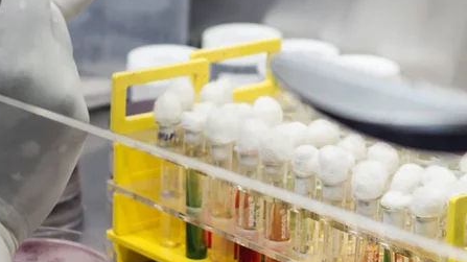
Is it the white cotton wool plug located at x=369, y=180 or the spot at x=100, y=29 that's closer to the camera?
The white cotton wool plug located at x=369, y=180
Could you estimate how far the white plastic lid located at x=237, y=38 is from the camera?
About 50.7 inches
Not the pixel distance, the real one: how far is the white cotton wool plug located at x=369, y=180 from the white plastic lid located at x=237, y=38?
About 13.3 inches
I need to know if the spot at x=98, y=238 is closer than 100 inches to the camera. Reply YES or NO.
YES
